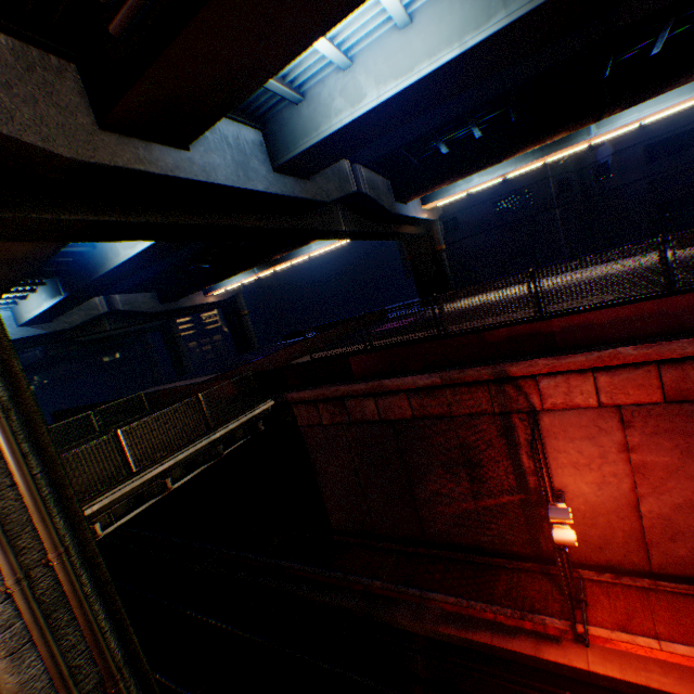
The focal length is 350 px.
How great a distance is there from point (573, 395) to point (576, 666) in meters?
5.93

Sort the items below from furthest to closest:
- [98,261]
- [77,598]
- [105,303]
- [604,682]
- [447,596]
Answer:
[105,303] > [98,261] > [447,596] > [604,682] > [77,598]

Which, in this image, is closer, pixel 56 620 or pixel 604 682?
pixel 56 620

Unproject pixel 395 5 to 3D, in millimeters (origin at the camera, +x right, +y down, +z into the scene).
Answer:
(1107, -7824, 7961)

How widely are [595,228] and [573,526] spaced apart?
3604 cm

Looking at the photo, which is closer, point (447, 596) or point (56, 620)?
point (56, 620)

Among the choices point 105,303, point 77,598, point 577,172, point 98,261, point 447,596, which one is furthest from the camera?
point 577,172

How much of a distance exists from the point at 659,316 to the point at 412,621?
392 inches

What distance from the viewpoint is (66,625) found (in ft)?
19.4

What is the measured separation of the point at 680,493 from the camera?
8133 millimetres

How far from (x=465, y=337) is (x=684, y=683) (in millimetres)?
8173

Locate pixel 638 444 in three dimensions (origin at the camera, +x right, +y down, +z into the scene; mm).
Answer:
(6929, 2310, 8258)

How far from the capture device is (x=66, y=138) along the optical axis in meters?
6.62

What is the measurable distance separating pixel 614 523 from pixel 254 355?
31348 mm

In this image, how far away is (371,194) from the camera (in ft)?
59.9

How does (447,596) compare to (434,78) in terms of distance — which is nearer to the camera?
(434,78)

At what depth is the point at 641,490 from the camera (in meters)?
8.50

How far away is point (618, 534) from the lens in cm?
899

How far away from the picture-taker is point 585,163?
112ft

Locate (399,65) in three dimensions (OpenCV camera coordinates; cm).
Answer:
(137, -735, 906)

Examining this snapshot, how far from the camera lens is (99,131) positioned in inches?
282

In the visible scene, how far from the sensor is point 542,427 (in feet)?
30.2

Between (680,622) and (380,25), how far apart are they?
52.6ft
